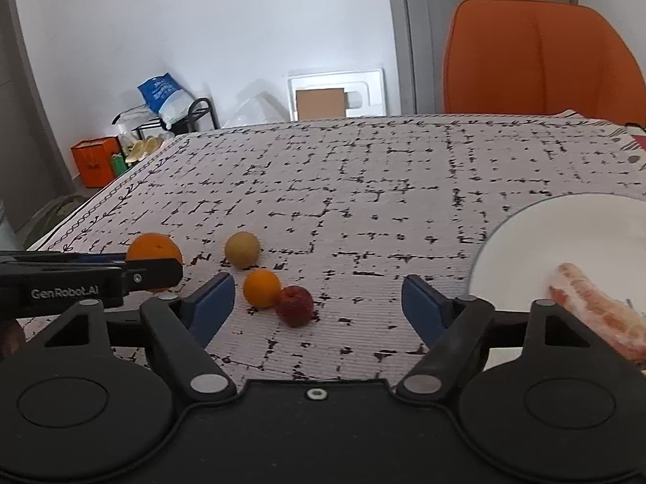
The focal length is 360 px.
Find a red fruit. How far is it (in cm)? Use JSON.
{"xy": [294, 307], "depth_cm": 20.3}
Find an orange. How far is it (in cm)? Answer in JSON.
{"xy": [261, 285], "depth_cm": 22.1}
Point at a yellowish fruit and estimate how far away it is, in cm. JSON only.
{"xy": [242, 248], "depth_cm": 25.6}
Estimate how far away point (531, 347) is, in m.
0.06
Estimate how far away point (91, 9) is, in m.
1.75
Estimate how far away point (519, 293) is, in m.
0.18
